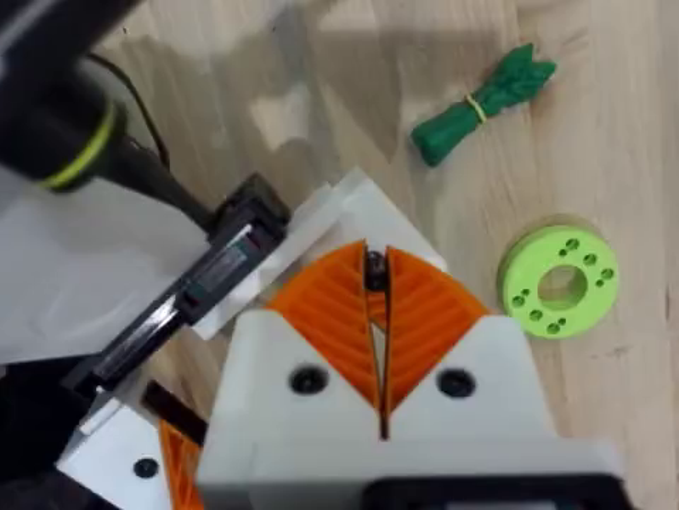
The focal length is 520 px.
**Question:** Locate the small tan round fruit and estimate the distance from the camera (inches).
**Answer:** The camera can't see the small tan round fruit from here.

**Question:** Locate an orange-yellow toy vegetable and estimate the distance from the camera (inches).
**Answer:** I can't tell, because I don't see any orange-yellow toy vegetable.

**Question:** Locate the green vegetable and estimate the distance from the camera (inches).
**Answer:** (483,97), 13.2 inches

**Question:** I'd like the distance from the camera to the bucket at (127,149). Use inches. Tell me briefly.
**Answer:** There isn't a bucket in this view.

